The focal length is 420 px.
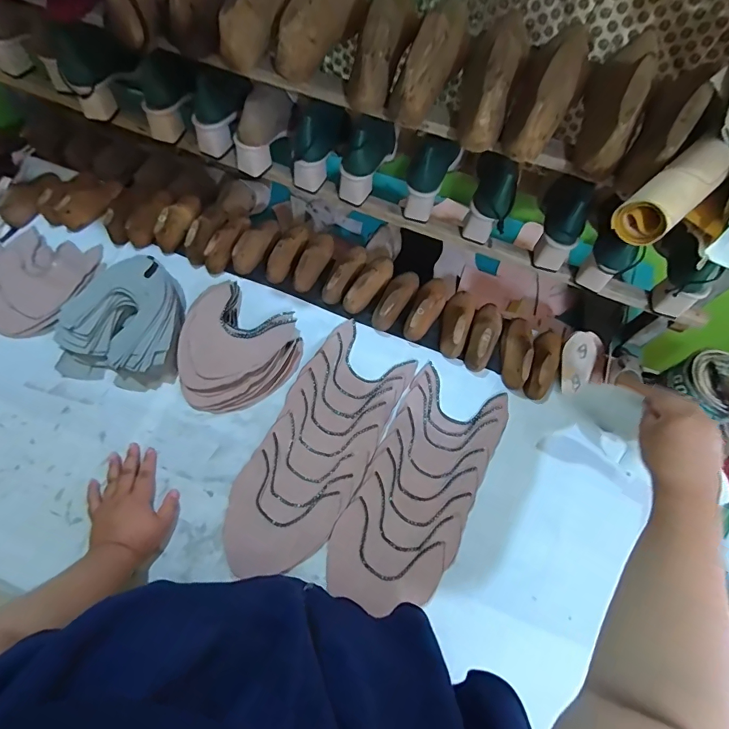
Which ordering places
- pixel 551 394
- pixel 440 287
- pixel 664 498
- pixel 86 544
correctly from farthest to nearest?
pixel 440 287 → pixel 551 394 → pixel 86 544 → pixel 664 498

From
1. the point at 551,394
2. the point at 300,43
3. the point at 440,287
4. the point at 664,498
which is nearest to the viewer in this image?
the point at 664,498

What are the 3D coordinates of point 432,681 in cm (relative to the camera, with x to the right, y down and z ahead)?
(4.9, 22.6, 30.0)

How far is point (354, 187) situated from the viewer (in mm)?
719

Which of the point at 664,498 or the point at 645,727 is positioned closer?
the point at 645,727

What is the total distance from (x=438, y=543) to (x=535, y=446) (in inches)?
8.86

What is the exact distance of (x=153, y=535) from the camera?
0.611m

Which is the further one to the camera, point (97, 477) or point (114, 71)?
point (114, 71)

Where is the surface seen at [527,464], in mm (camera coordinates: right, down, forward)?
(266, 162, 684)

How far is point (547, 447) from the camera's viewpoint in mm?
688

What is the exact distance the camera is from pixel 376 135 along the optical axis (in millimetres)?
660

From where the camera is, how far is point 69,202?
80.3 centimetres

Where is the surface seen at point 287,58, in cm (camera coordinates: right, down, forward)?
(-9.8, -39.1, 53.6)

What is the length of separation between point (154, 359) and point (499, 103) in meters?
0.620

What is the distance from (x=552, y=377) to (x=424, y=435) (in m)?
0.238

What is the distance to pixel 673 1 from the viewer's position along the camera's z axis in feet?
2.050

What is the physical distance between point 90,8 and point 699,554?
102.2cm

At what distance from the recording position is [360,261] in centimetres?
79.7

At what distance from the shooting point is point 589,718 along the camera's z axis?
350mm

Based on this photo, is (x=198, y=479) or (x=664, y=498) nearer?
(x=664, y=498)

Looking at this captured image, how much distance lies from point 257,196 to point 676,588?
1016mm

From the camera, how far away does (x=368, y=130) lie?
638 mm

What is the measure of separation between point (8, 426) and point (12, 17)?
0.691 metres
